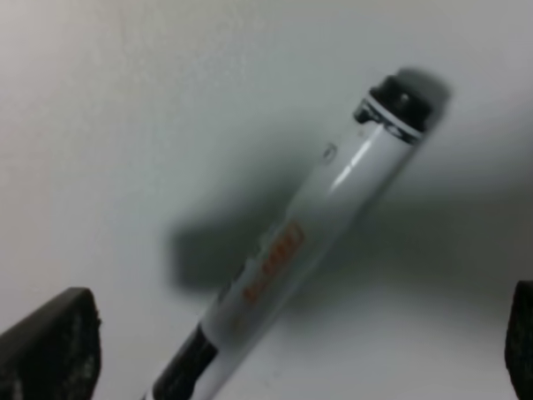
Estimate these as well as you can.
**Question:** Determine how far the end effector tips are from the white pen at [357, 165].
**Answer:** 39 mm

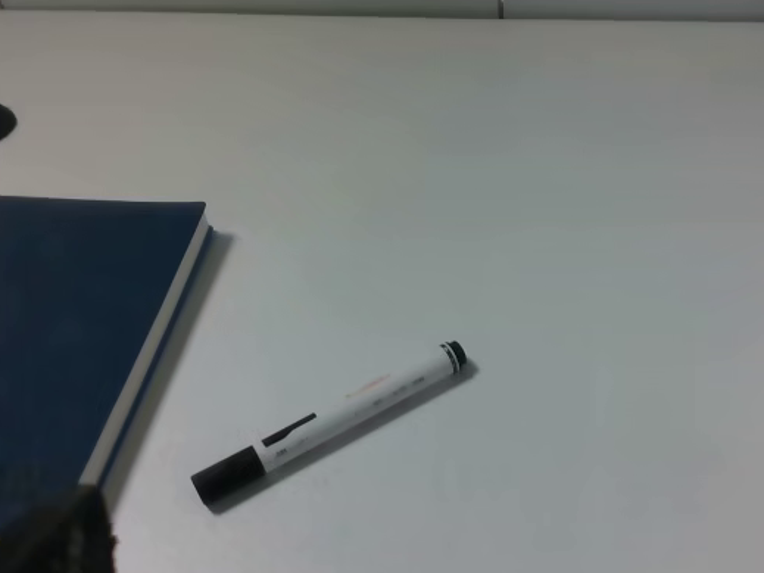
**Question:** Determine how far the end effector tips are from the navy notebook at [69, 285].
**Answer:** 420 mm

